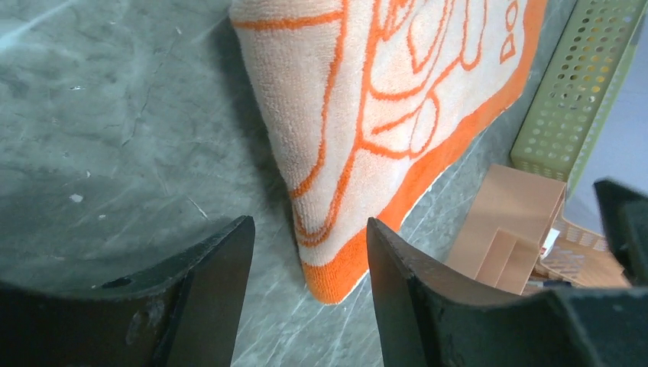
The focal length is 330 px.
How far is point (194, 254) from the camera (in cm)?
9.8
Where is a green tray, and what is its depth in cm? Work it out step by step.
Pixel: (604, 21)
Opposite edges: (547, 69), (605, 94)
Size in pixels = √((605 - 547)² + (94 - 69)²) = 63 px
True size ≈ 8.6 cm
Depth = focal length × true size / size in pixels = 330 × 8.6 / 63 = 45.0 cm
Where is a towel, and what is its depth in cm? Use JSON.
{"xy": [385, 76], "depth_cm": 17.1}
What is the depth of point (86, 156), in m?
0.11
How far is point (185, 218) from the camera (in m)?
0.14
